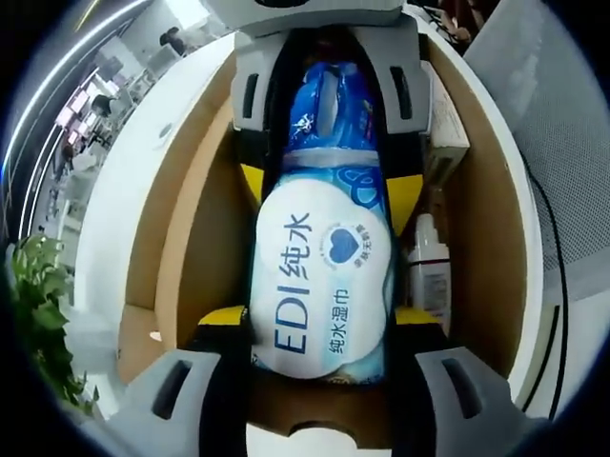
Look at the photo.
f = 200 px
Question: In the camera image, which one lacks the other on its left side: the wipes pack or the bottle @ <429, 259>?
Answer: the wipes pack

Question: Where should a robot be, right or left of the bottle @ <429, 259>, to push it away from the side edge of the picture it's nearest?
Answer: right

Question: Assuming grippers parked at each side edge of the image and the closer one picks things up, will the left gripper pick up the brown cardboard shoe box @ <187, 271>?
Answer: yes

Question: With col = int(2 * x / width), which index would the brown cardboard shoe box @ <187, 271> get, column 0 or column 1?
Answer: column 0

